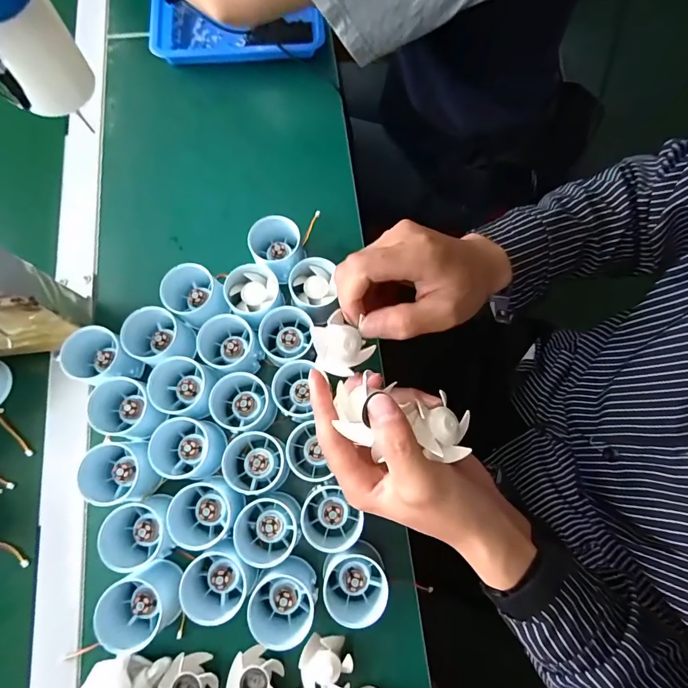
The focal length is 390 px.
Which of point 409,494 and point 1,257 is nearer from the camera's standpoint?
point 409,494

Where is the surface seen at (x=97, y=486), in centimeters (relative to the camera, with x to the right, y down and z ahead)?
(-22.0, 12.8, 35.1)

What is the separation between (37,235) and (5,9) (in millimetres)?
775

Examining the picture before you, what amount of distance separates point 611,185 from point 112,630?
0.573 m

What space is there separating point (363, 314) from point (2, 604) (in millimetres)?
934

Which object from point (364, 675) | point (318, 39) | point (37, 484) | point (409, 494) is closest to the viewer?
point (409, 494)

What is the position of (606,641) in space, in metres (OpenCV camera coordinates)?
(0.179, 0.202, 0.268)

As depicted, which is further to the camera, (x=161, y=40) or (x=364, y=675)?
(x=161, y=40)

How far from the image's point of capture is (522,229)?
1.048 feet

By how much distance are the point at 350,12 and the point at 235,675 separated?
0.602 metres

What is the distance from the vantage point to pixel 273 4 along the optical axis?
0.374 metres

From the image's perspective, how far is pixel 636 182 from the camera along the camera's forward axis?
14.05 inches

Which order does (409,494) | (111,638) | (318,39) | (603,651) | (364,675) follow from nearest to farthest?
1. (409,494)
2. (603,651)
3. (111,638)
4. (364,675)
5. (318,39)

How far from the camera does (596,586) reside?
0.288m

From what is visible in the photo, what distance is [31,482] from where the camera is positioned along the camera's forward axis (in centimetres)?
38.4

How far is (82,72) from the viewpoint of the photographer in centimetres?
27.9

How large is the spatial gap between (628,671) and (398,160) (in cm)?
66.7

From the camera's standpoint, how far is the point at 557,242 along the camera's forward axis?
0.329m

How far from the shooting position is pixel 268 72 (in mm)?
512

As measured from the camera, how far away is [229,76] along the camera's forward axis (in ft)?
1.660

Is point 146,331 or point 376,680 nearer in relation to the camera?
point 376,680

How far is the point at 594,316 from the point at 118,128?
2.339 feet

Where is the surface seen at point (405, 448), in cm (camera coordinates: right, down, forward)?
(3.5, 6.0, 22.6)
